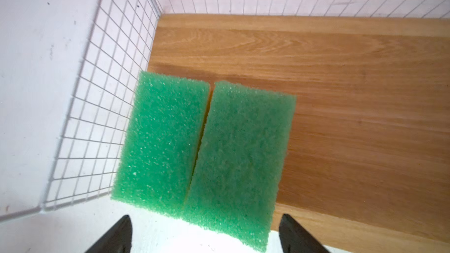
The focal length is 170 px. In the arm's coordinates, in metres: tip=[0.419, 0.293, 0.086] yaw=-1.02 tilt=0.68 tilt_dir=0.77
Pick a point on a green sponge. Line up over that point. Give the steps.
Green sponge: pixel (230, 205)
Going straight down, the gripper lands at: (214, 206)
Error right in the picture ≈ 0.012 m
Error up in the picture ≈ 0.001 m
Picture right, in the arm's axes = (cos(yaw), sin(yaw)) = (cos(-1.02), sin(-1.02)) = (0.523, -0.852)
Picture up, in the arm's axes = (-sin(yaw), cos(yaw)) = (0.852, 0.523)
Move = error right × picture right + error up × picture up = 0.012 × (0.523, -0.852) + 0.001 × (0.852, 0.523) = (0.007, -0.010) m
New position = tip + move = (0.419, 0.293) + (0.007, -0.010) = (0.426, 0.283) m
Length of the move = √(0.007² + (-0.010)²) = 0.012 m
Lined up before the move (within 0.02 m)? 0.012 < 0.02, so yes
